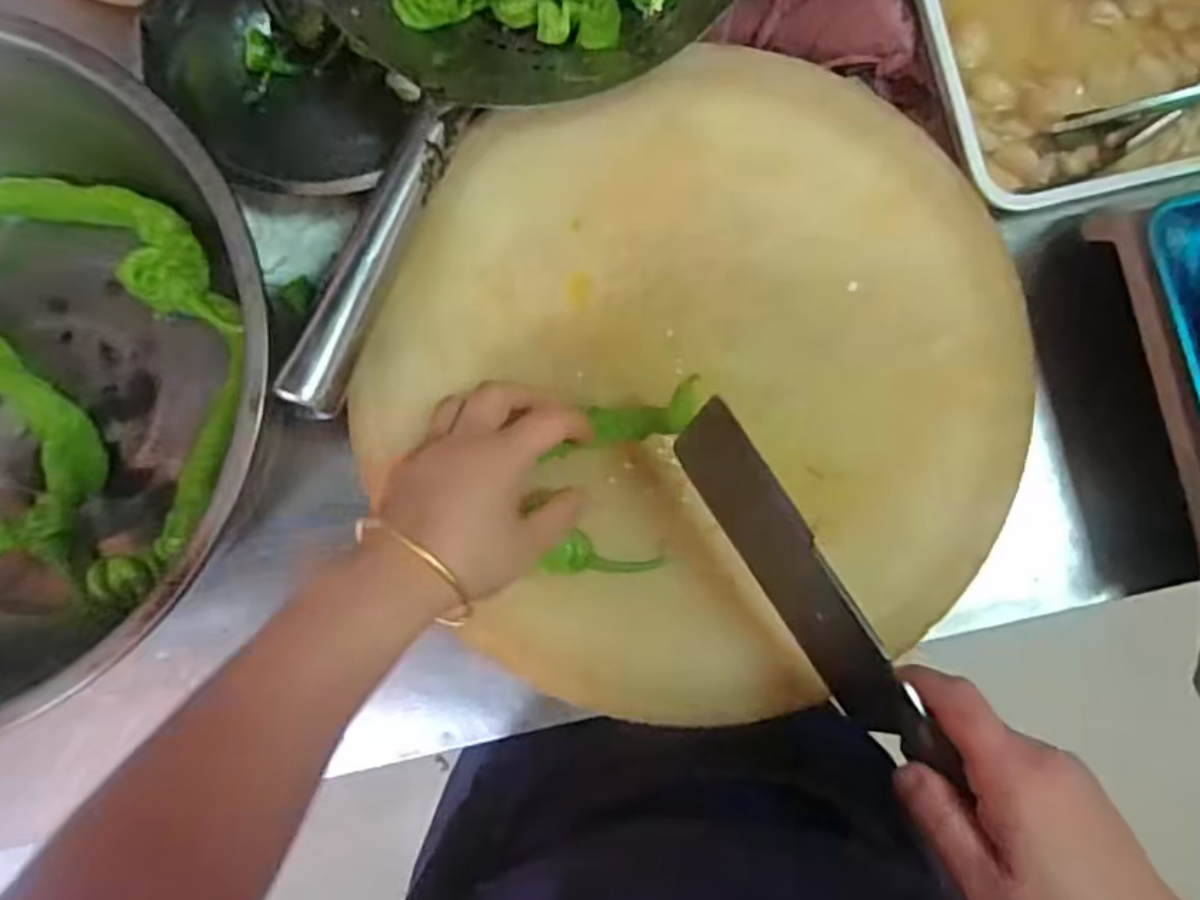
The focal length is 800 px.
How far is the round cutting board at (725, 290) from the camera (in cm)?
50.2
